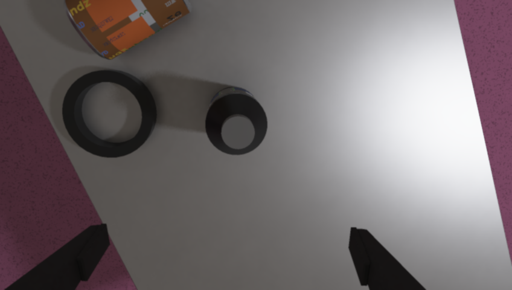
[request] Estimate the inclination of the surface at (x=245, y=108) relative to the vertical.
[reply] About 34°
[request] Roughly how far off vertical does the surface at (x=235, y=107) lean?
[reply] About 34°
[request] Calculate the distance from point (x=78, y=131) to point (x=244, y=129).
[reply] About 21.9 cm
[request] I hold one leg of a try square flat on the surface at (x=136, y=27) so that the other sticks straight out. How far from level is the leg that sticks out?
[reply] About 43°
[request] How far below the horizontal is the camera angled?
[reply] About 76°
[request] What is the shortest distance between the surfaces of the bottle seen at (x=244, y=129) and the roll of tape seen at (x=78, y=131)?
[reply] About 6.4 cm
